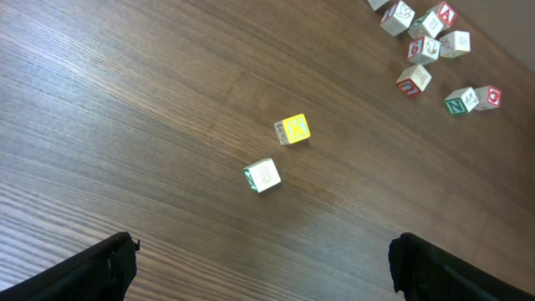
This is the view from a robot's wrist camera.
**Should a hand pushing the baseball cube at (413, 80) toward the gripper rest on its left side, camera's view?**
No.

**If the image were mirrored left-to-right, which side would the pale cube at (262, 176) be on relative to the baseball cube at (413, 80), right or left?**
Right.

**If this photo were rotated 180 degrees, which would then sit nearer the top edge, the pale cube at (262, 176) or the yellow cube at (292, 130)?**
The pale cube.

